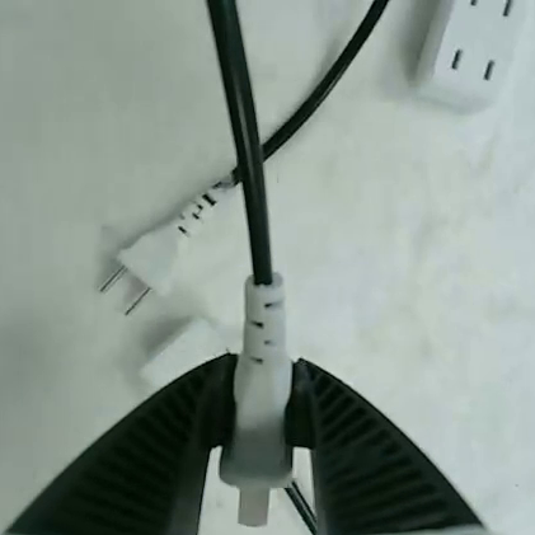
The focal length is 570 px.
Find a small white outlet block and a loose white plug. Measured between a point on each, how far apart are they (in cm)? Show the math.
Small white outlet block: at (177, 352), depth ~ 22.6 cm
Loose white plug: at (150, 267), depth ~ 21.1 cm
Offset across the image ~ 3.3 cm
Depth offset = 22.6 - 21.1 = 1.5 cm
Straight-line distance = sqrt(offset across the image**2 + depth offset**2) = sqrt(3.3**2 + 1.5**2) = 3.6 cm
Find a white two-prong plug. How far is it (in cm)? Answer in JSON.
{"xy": [254, 431], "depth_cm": 12.2}
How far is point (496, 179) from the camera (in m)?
0.221
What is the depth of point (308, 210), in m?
0.221
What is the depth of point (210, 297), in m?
0.224
